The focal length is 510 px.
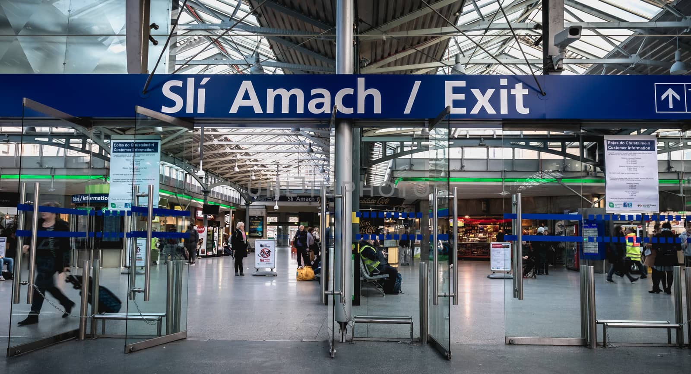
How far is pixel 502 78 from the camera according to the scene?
520 centimetres

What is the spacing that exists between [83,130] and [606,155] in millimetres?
5484

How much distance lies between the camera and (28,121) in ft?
17.7

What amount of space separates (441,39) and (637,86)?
22.5 ft

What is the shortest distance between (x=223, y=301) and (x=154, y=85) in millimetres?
3943

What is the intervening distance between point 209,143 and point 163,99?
713 inches

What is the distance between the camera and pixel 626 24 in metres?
10.2

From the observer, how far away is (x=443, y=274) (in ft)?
14.9

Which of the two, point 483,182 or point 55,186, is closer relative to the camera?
point 55,186

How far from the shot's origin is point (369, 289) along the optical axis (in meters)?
5.44

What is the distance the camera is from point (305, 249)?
14.0 metres

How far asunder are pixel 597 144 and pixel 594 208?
693 mm

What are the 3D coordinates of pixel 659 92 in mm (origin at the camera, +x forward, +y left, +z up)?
(5156, -3147, 943)

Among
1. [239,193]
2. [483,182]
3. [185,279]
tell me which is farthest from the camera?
[239,193]

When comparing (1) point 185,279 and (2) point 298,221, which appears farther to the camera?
(2) point 298,221

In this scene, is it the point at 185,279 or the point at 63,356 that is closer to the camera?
the point at 63,356

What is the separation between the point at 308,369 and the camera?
13.2 feet

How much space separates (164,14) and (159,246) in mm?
3083

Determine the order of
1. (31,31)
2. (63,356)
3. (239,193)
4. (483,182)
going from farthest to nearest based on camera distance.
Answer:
1. (239,193)
2. (483,182)
3. (31,31)
4. (63,356)

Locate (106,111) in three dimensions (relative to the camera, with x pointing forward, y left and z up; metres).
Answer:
(5.24, 2.44, 0.76)

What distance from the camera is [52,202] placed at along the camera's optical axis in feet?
16.4

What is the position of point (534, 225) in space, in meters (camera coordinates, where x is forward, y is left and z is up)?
(5.36, -1.96, -0.40)

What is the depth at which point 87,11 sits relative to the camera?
6406 mm
